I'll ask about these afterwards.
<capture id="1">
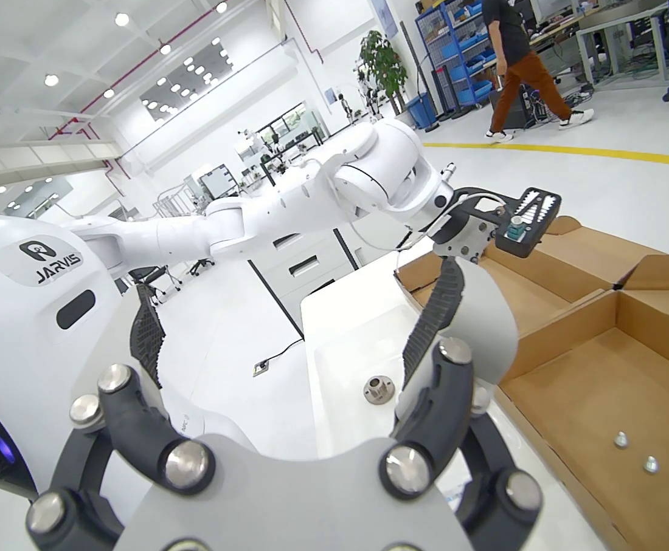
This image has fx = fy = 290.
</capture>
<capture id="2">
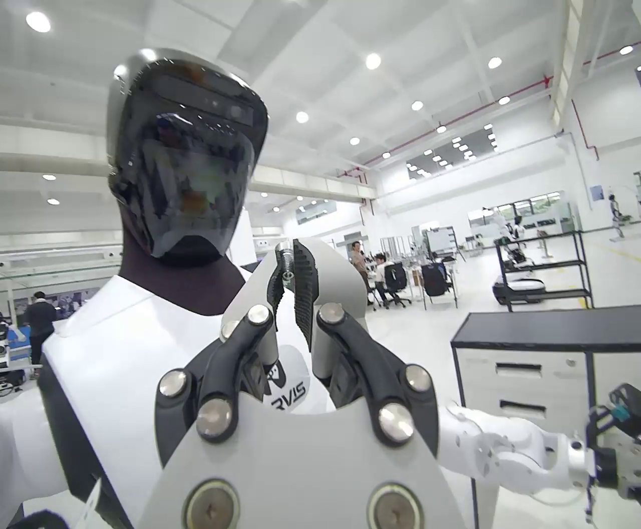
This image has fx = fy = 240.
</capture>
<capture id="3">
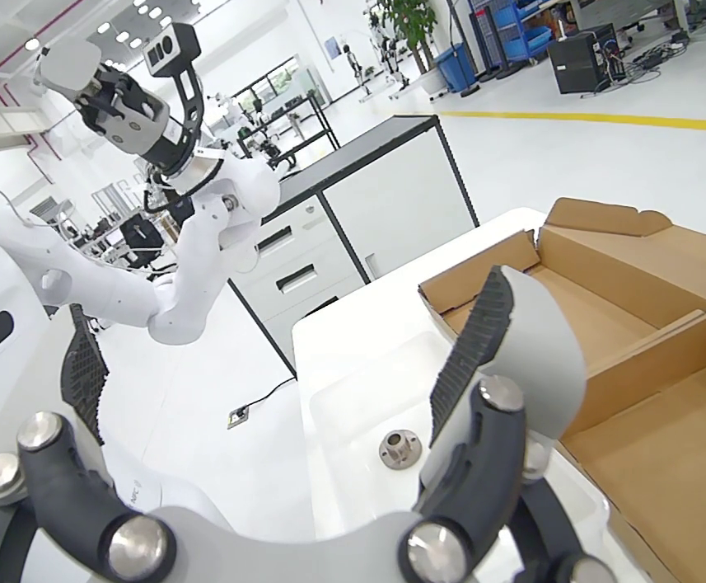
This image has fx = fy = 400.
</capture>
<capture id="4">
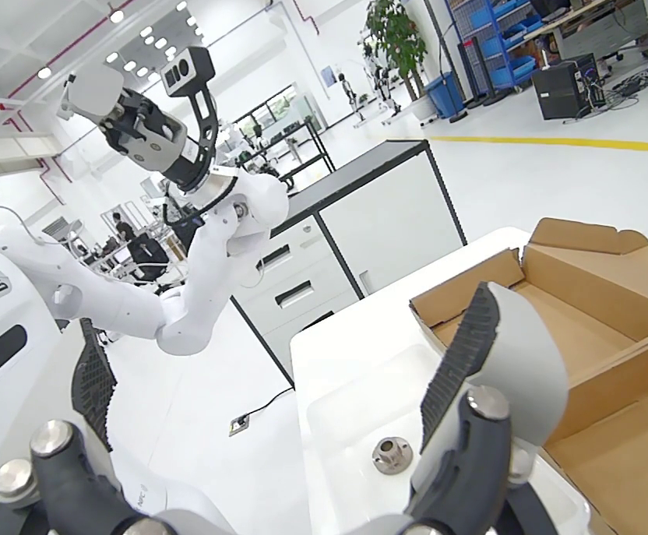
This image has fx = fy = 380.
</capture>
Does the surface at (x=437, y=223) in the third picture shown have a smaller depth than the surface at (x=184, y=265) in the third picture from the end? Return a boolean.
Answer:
False
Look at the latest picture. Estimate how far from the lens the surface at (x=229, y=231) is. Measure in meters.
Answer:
0.52 m
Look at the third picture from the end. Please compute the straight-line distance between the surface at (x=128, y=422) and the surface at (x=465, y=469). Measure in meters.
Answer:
0.51 m
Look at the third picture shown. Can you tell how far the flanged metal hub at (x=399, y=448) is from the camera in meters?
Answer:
0.52 m
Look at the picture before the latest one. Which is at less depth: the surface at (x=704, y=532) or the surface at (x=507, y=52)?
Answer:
The surface at (x=704, y=532)
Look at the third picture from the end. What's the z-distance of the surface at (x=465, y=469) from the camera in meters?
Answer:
0.38 m
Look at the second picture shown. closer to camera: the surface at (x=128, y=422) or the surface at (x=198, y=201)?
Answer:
The surface at (x=128, y=422)
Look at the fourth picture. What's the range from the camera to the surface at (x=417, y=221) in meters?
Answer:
1.16 m
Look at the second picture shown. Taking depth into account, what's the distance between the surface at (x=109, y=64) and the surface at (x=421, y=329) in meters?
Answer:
5.78 m
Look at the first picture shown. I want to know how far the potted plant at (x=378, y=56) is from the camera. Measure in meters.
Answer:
4.19 m
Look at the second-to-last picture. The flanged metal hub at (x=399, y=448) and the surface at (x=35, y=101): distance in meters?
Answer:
7.75 m
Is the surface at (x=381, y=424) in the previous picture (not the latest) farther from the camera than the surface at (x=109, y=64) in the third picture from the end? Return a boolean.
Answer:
False
